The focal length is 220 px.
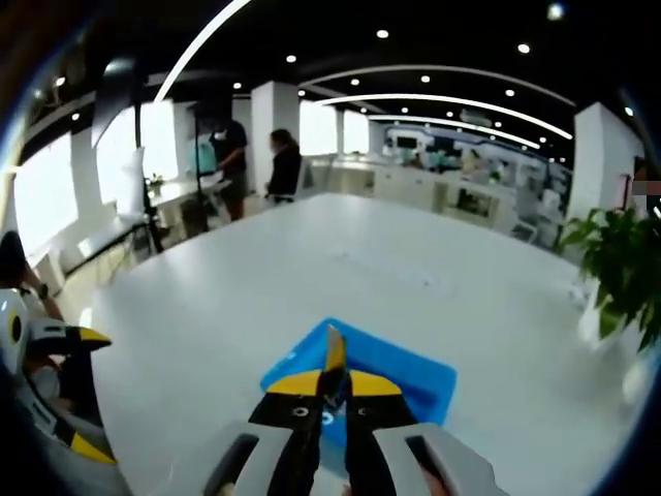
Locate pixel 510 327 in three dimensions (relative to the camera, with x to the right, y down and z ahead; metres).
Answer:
(0.322, 0.117, 0.285)

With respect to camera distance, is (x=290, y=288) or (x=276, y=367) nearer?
(x=276, y=367)

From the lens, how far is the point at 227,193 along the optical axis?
6.702 feet

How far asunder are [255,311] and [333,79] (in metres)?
4.451

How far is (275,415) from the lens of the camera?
61 millimetres

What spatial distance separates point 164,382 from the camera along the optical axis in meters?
0.195

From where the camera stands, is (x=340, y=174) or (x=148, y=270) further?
(x=340, y=174)

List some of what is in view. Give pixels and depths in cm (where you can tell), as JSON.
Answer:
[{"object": "tweezers", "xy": [333, 354]}, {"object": "blue container", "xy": [413, 377], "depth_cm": 21.1}]

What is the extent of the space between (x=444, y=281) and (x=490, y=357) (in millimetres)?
203

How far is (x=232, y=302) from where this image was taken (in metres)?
0.359

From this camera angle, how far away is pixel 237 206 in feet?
7.248

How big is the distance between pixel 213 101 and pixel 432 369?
1.871 meters

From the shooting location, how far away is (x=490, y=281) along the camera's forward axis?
41.1 cm

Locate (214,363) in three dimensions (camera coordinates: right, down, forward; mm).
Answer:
(-162, 137, 242)

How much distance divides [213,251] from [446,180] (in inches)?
100.17

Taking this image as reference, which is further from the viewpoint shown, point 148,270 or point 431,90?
point 431,90

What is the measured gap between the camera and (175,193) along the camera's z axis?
163.1 centimetres

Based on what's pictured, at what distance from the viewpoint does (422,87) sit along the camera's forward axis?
2.867m
